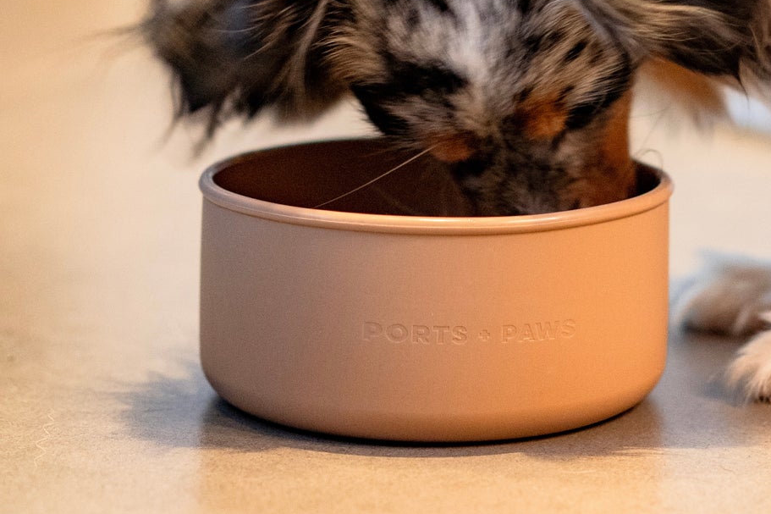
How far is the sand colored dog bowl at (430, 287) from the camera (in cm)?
125.8
